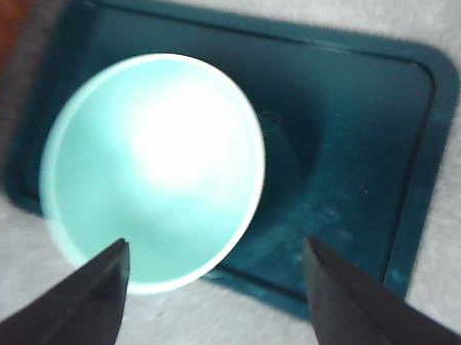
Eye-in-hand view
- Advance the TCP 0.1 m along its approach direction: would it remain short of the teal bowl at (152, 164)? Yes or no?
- Yes
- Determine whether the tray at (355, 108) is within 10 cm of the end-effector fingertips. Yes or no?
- No
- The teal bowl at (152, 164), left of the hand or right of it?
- Looks like left.
